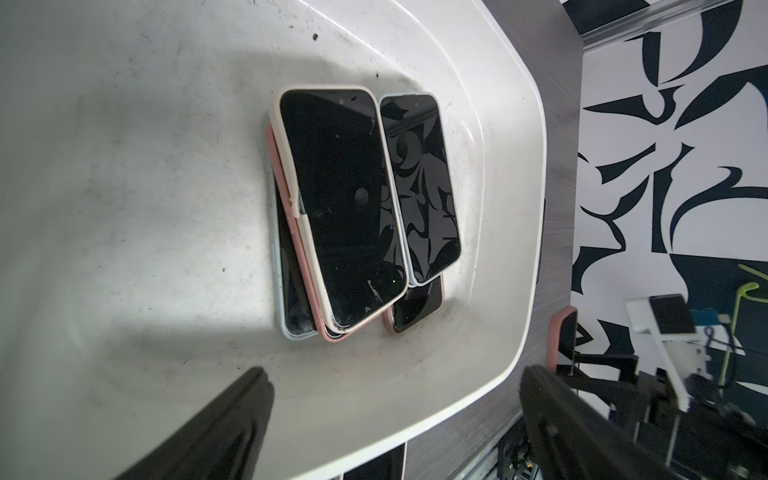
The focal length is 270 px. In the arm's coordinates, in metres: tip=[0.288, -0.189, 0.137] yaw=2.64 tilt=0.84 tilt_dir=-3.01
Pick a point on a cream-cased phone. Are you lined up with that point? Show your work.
Cream-cased phone: pixel (341, 208)
Spot straight below the gripper: (278, 314)
Error right in the picture: about 0.029 m
Error up in the picture: about 0.064 m
Picture right, in the arm's axes = (cos(yaw), sin(yaw)) = (cos(2.64), sin(2.64)) = (-0.877, 0.481)
Picture up, in the arm's axes = (-sin(yaw), cos(yaw)) = (-0.481, -0.877)
Move = error right * picture right + error up * picture up = 0.029 * (-0.877, 0.481) + 0.064 * (-0.481, -0.877) = (-0.056, -0.042) m
Target = tip + move = (0.288, -0.189) + (-0.056, -0.042) = (0.232, -0.231) m
Distance to move = sqrt((-0.056)^2 + (-0.042)^2) = 0.070 m
Lined up (within 0.02 m)? 0.070 >= 0.02, so no
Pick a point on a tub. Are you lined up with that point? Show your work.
Tub: pixel (535, 208)
Spot straight below the gripper: (278, 314)
Error right in the picture: about 0.236 m
Error up in the picture: about 0.070 m
Picture right, in the arm's axes = (cos(yaw), sin(yaw)) = (cos(2.64), sin(2.64)) = (-0.877, 0.481)
Picture up, in the arm's axes = (-sin(yaw), cos(yaw)) = (-0.481, -0.877)
Move = error right * picture right + error up * picture up = 0.236 * (-0.877, 0.481) + 0.070 * (-0.481, -0.877) = (-0.241, 0.052) m
Target = tip + move = (0.288, -0.189) + (-0.241, 0.052) = (0.047, -0.137) m
Distance to move = sqrt((-0.241)^2 + 0.052^2) = 0.247 m
Lined up (within 0.02 m)? 0.247 >= 0.02, so no
